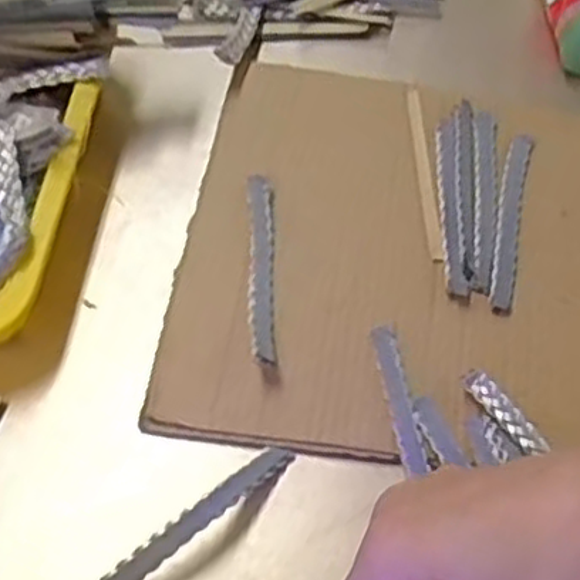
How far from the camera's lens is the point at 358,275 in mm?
506

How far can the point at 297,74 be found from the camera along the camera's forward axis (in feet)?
1.977

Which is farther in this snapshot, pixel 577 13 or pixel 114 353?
pixel 577 13

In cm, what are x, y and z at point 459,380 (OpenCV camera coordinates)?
(8.9, 4.7, 45.7)

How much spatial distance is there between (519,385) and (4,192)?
0.283m

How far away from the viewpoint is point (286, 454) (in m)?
0.445

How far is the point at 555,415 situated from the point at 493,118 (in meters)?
0.213

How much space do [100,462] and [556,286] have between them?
10.52 inches

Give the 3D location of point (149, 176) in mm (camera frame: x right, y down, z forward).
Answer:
(-81, -65, 562)

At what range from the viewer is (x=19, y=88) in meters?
0.548

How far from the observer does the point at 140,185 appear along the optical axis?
0.556m

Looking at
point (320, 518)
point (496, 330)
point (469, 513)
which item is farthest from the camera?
point (496, 330)

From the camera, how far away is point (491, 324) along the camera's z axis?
1.587ft

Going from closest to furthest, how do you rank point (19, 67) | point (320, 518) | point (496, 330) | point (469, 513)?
point (469, 513)
point (320, 518)
point (496, 330)
point (19, 67)

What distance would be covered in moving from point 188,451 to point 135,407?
0.125 feet

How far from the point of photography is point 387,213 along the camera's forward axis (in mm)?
530

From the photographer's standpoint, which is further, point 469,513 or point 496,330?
point 496,330

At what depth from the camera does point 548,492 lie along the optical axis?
0.247m

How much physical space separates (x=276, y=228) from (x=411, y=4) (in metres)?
0.218

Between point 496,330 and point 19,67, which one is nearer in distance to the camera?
point 496,330

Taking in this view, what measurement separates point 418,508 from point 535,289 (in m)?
0.271

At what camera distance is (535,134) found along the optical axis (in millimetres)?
566

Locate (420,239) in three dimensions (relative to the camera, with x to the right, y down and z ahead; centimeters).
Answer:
(7.6, -2.8, 51.7)
